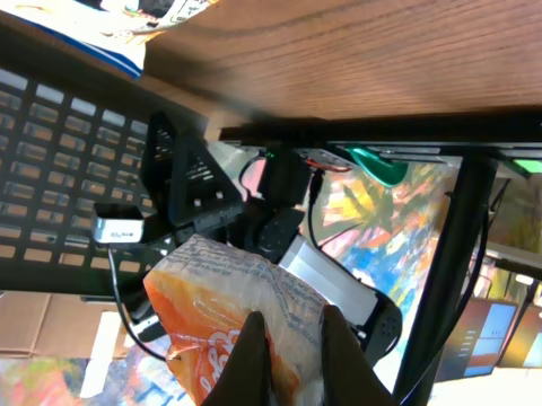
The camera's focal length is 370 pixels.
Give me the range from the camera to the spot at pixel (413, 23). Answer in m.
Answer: 0.163 meters
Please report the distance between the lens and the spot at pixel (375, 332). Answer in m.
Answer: 0.530 meters
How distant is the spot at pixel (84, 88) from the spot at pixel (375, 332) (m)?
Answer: 0.503 meters
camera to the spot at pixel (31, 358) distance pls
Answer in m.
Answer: 0.862 meters
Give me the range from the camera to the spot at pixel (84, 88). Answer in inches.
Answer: 17.3 inches
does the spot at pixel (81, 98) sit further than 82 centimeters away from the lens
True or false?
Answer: false
